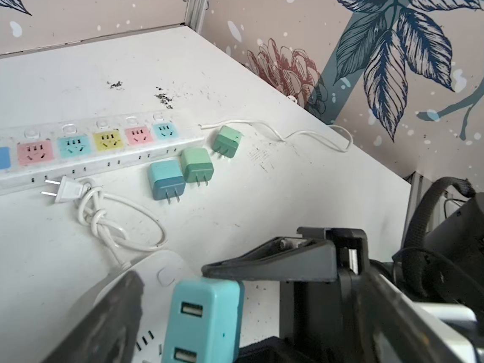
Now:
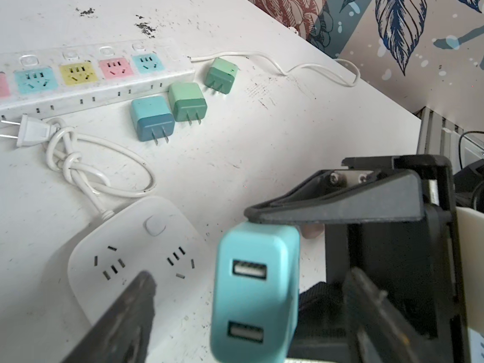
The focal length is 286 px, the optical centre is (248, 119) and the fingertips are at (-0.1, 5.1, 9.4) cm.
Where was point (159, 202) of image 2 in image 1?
[170, 256]
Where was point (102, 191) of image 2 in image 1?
[122, 244]
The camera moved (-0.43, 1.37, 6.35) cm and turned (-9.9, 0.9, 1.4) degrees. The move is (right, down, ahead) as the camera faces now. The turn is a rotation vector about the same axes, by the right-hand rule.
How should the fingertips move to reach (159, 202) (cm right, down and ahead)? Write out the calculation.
Same point in image 1: (170, 256)
Lens distortion: small, but non-square pixels can throw off triangulation
Estimated depth ~ 27.5 cm
Right of the camera ~ -8.5 cm
Down from the camera ~ 7.5 cm
From the fingertips = (right, down, depth) - fingertips = (-8.5, 7.5, 27.5) - (-0.1, 5.1, 9.4) = (-8.4, 2.4, 18.1) cm
If I closed now, would that point be between the fingertips? no
